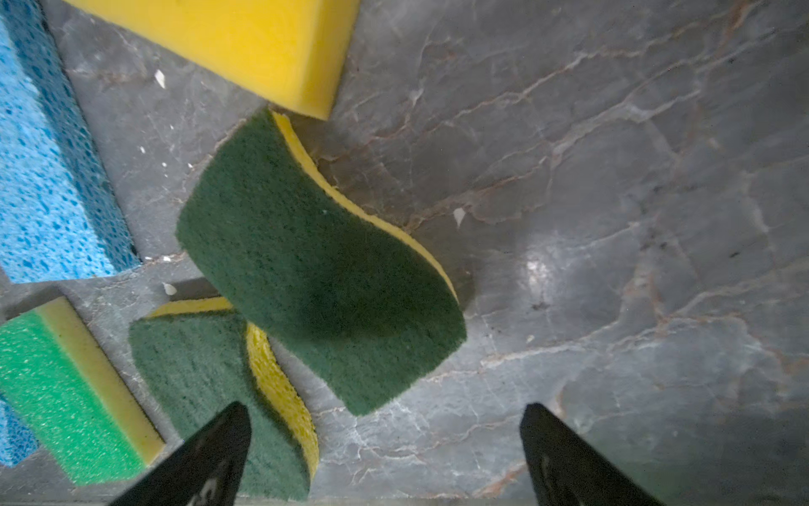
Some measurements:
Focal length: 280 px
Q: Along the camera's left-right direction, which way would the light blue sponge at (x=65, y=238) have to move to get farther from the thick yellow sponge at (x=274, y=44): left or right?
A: left
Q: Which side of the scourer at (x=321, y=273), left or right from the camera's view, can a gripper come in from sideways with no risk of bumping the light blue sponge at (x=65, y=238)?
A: right
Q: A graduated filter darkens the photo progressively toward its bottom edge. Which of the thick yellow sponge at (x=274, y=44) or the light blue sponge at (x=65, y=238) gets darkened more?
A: the light blue sponge
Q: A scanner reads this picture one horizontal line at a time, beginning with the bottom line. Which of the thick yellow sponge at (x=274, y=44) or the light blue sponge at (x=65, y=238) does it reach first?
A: the light blue sponge
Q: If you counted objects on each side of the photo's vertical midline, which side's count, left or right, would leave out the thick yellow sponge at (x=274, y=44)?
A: right
